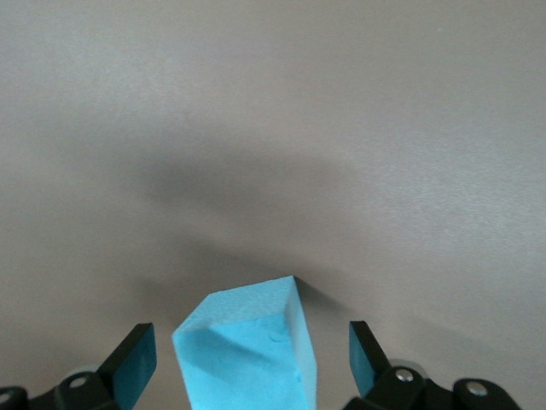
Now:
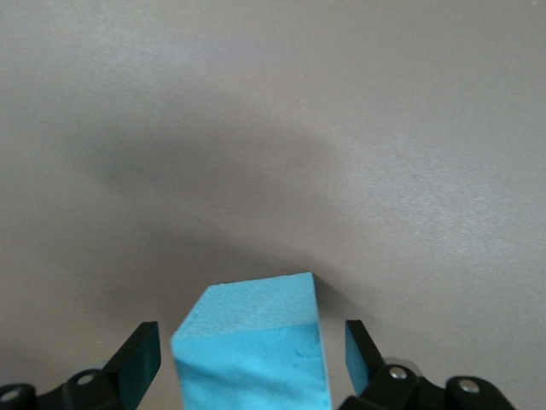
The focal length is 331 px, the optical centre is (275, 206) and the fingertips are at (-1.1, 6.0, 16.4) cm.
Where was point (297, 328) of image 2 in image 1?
[267, 318]
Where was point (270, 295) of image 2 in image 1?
[254, 296]
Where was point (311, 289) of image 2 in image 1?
[288, 289]
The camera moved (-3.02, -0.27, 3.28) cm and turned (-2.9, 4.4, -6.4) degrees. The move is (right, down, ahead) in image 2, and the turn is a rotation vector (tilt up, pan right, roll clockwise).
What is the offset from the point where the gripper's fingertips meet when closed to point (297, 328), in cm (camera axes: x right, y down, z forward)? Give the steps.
Same point in image 1: (267, 318)
Lens distortion: small
With the camera's turn undone = (267, 318) rotated by (2.9, -4.4, 6.4) degrees = (230, 297)
Shift in x = 230 - 297 = -67 px
Pixels from centre = 230 - 275 = -45 px
Depth = (focal length * move right - pixels from centre * move ahead) / shift = (331 * (-3.02) - (-45) * 3.28) / (-67) = (-999.62 - (-147.6)) / (-67) = -852.02 / (-67) = 12.7 cm
Right of the camera = (x - centre x) * depth / focal length = (297 - 275) * 12.7 / 331 = 0.8 cm
Down from the camera = (y - centre y) * depth / focal length = (328 - 206) * 12.7 / 331 = 4.7 cm
From the fingertips = (right, down, depth) - fingertips = (0.8, 4.7, 12.7) - (-1.1, 6.0, 16.4) = (1.9, -1.3, -3.7) cm
Would closing now pinch that exact spot? maybe
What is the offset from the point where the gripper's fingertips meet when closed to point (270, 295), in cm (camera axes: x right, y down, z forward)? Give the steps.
Same point in image 1: (254, 296)
Lens distortion: small
With the camera's turn undone = (254, 296) rotated by (2.9, -4.4, 6.4) degrees = (220, 275)
Shift in x = 220 - 270 = -50 px
Pixels from centre = 220 - 275 = -55 px
Depth = (focal length * move right - pixels from centre * move ahead) / shift = (331 * (-3.02) - (-55) * 3.28) / (-50) = (-999.62 - (-180.4)) / (-50) = -819.22 / (-50) = 16.4 cm
Right of the camera = (x - centre x) * depth / focal length = (270 - 275) * 16.4 / 331 = -0.2 cm
Down from the camera = (y - centre y) * depth / focal length = (295 - 206) * 16.4 / 331 = 4.4 cm
From the fingertips = (right, down, depth) - fingertips = (-0.2, 4.4, 16.4) - (-1.1, 6.0, 16.4) = (0.9, -1.6, 0.0) cm
Would closing now pinch that exact spot? maybe
